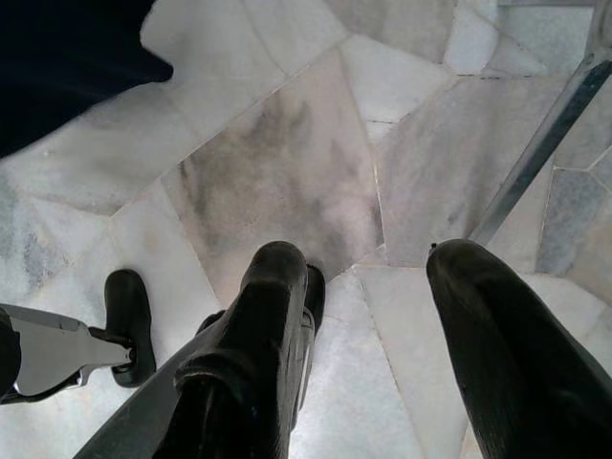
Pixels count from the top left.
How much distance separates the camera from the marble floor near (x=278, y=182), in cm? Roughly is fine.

64 centimeters

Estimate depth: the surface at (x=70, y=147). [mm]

669 millimeters

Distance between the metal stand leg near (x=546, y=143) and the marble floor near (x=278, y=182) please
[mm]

381 millimeters

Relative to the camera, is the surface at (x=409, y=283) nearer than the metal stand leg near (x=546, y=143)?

no

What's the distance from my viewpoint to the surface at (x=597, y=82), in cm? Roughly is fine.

36 centimeters

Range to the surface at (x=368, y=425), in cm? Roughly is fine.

63 centimeters

